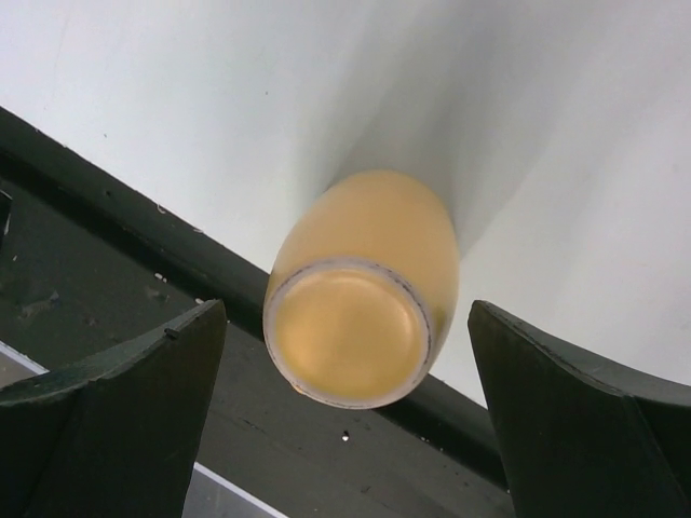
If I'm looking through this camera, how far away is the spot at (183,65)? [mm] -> About 215 millimetres
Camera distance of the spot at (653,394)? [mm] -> About 68 millimetres
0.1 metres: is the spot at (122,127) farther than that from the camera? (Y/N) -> Y
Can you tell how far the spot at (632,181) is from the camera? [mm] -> About 195 millimetres
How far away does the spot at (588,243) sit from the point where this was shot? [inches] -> About 8.2 inches
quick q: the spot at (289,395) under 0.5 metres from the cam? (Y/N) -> Y
